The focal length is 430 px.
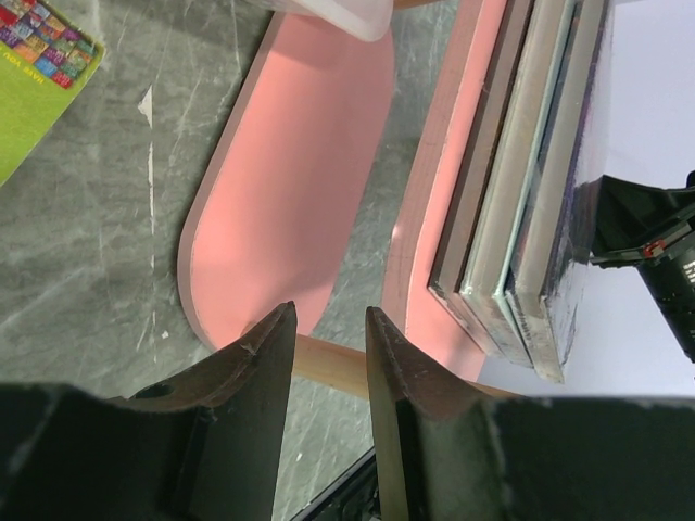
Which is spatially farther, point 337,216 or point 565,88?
point 337,216

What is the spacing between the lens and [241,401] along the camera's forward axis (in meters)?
0.073

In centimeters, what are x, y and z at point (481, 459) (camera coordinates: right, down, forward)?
(1.0, 1.5, 3.3)

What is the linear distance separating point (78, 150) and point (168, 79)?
0.082 meters

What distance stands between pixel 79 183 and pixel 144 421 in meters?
0.260

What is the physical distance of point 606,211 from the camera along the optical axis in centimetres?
37.0

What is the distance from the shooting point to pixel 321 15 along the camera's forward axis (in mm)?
261

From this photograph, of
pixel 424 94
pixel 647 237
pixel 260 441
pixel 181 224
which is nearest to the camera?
pixel 260 441

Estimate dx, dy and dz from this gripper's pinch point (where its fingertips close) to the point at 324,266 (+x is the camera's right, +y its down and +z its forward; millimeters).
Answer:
(-16, -14, 276)

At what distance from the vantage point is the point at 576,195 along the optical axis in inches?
8.74

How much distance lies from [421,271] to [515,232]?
4.8 cm

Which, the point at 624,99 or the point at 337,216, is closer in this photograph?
the point at 337,216

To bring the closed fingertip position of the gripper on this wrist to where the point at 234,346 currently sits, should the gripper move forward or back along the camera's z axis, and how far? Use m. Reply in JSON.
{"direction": "back", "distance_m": 0.047}

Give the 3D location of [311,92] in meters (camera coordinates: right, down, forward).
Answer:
(-0.031, -0.151, 0.376)

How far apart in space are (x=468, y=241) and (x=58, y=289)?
0.238 metres

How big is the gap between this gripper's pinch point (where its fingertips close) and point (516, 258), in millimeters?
103

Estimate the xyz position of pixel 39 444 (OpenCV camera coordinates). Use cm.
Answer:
(-2.3, 1.4, 3.1)

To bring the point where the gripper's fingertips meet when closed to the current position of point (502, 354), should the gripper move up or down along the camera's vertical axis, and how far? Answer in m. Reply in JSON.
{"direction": "down", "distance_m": 0.048}

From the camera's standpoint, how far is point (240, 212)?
32.7cm

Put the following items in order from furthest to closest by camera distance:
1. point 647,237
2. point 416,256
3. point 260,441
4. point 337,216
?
point 337,216 > point 647,237 > point 416,256 > point 260,441

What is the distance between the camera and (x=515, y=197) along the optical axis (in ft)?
0.694

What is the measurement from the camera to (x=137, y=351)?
298 millimetres

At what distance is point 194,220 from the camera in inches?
11.77

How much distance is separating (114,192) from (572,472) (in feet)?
0.977

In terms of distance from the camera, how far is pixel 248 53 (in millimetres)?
346

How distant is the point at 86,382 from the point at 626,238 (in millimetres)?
431
